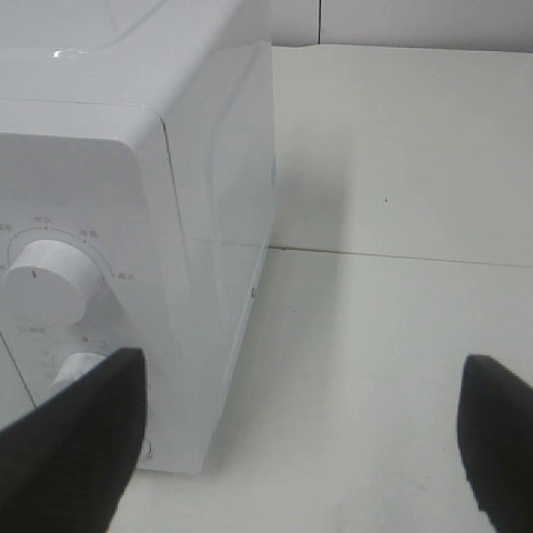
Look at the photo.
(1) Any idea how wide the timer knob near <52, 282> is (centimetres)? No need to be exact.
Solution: 3cm.
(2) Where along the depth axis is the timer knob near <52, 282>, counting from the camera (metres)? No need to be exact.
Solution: 0.24m.
